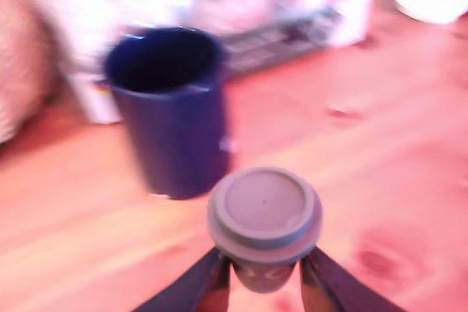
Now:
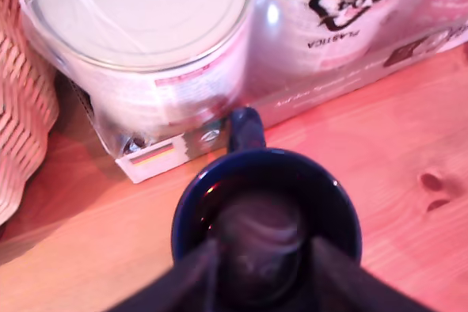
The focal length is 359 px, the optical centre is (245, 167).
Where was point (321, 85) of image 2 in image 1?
[233, 46]
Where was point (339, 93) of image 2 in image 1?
[257, 65]
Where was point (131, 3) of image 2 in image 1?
out of view
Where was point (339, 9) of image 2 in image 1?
out of view
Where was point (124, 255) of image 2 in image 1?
[85, 166]
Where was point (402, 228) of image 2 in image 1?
[312, 140]
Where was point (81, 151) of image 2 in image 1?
[65, 112]
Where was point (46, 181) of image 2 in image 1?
[36, 129]
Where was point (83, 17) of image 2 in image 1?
out of view
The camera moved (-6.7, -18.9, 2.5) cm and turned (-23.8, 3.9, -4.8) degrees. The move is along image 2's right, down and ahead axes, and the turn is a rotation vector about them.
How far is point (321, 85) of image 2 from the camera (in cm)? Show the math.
Match in image 1: (233, 46)
Lens distortion: small
Without the rotation = (233, 46) rotated by (23.8, -3.9, 4.8) degrees = (222, -164)
Parallax in y = -164 - 85 = -249 px
Pixels from centre = -164 - 167 = -331 px
Depth = (focal length × move down - pixels from centre × move ahead) / parallax = (359 × (-18.9) - (-331) × 2.5) / (-249) = (-6785.1 - (-827.5)) / (-249) = -5957.6 / (-249) = 23.9 cm
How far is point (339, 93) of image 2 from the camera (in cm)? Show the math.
Match in image 1: (257, 65)
Lens distortion: small
Without the rotation = (257, 65) rotated by (23.8, -3.9, 4.8) degrees = (250, -130)
Parallax in y = -130 - 93 = -223 px
Pixels from centre = -130 - 167 = -297 px
Depth = (focal length × move down - pixels from centre × move ahead) / parallax = (359 × (-18.9) - (-297) × 2.5) / (-223) = (-6785.1 - (-742.5)) / (-223) = -6042.6 / (-223) = 27.1 cm
